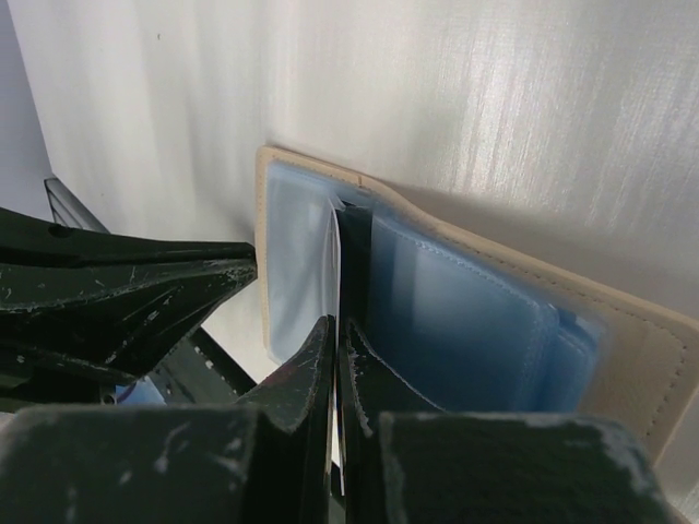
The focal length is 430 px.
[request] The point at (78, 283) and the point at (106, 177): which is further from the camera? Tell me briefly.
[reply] It would be the point at (106, 177).
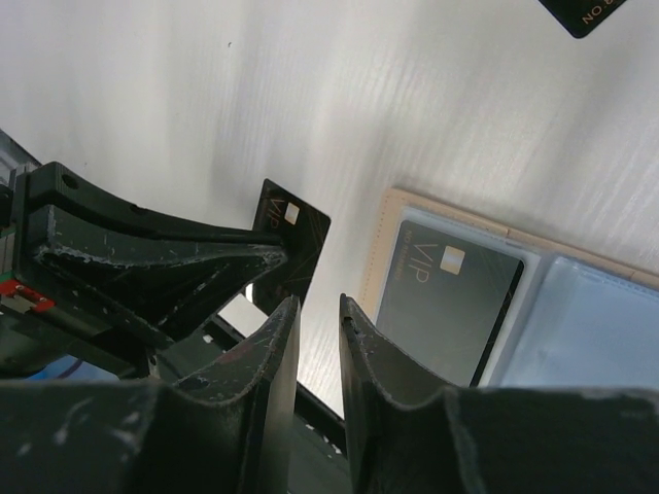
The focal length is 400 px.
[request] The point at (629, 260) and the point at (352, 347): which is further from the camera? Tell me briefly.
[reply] It would be the point at (629, 260).
